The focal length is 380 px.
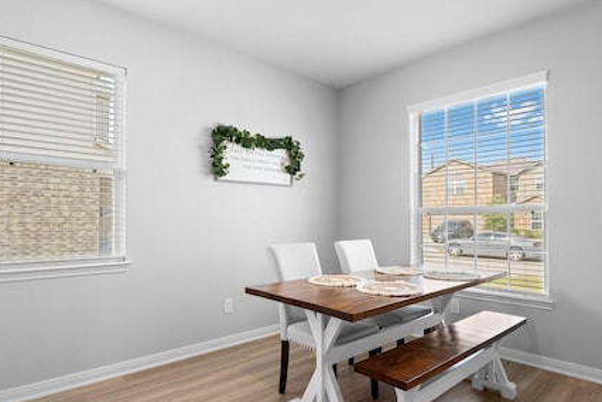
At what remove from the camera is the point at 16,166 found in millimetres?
2381

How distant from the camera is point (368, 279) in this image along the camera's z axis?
2.54 metres

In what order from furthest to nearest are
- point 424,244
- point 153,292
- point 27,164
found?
point 424,244
point 153,292
point 27,164

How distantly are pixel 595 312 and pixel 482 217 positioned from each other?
40.7 inches

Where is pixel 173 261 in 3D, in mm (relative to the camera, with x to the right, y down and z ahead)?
(-1028, 488, 3031)

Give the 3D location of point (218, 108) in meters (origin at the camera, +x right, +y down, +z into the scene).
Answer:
(-0.72, -0.80, 3.37)

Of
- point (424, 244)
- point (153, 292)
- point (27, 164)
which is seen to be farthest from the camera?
point (424, 244)

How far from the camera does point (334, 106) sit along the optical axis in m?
4.48

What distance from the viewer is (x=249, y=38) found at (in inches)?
131

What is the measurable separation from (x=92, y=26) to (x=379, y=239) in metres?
3.07

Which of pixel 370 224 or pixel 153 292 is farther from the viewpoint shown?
pixel 370 224

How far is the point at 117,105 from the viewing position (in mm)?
2830

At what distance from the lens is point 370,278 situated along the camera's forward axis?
2610 millimetres

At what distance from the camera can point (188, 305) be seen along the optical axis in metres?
3.09

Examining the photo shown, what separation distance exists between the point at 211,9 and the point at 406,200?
93.8 inches

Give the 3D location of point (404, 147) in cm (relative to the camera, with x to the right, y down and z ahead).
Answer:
(102, -51, 381)

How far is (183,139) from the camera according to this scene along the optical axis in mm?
3134

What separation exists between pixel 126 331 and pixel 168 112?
1.70m

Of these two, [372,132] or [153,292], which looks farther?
[372,132]

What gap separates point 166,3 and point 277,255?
196 cm

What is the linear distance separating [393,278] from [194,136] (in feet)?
6.42

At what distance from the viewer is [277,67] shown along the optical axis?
153 inches

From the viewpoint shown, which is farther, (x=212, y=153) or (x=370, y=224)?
(x=370, y=224)
